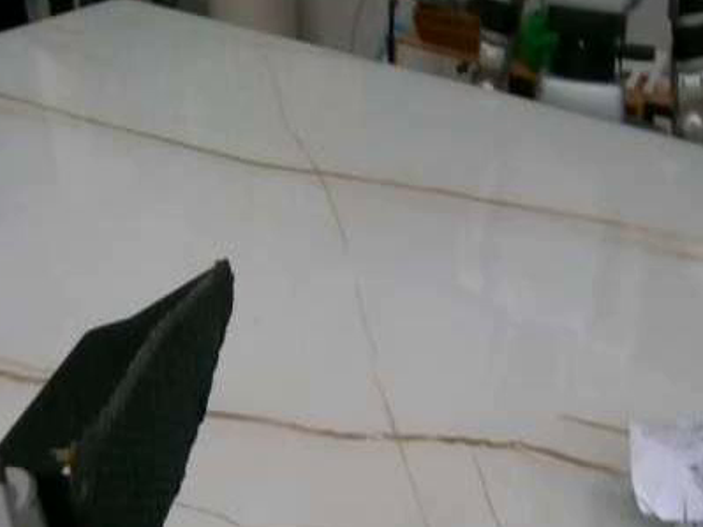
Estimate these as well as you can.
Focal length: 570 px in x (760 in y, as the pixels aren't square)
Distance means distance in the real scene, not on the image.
straight-line distance the spot at (545, 103) to the spot at (145, 524): 0.798 m
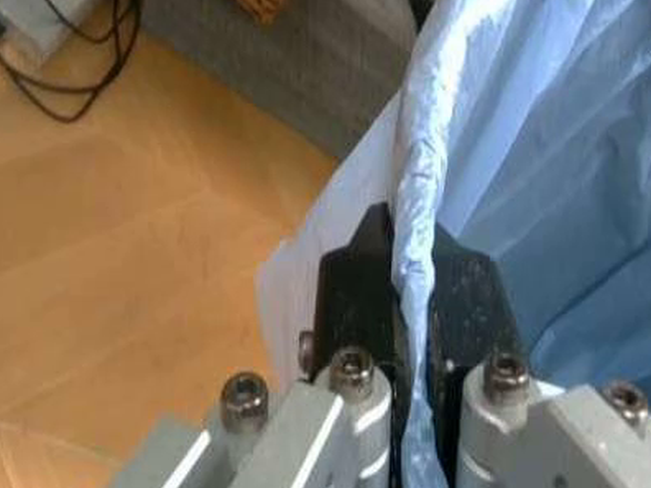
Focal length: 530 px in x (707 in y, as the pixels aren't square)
straight-line distance the blue liner at pixel (411, 250) to the spot at (163, 286): 0.827 m
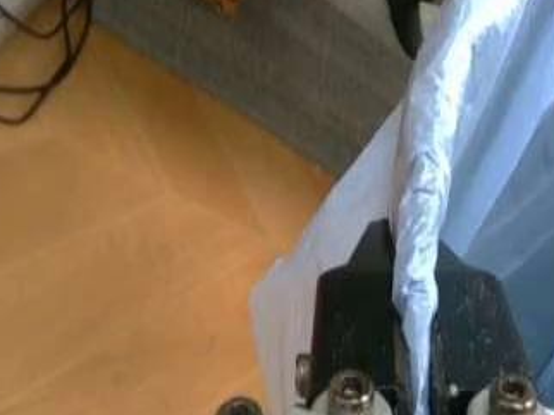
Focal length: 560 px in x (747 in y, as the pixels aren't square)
straight-line distance the wooden floor at pixel (14, 288) to the spot at (260, 59): 0.503 m
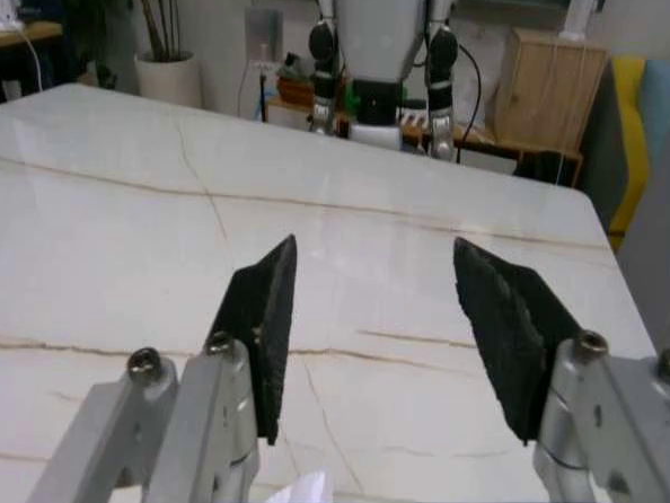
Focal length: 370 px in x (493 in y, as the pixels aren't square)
straight-line distance the spot at (14, 26) to the spot at (653, 138): 2.711 m
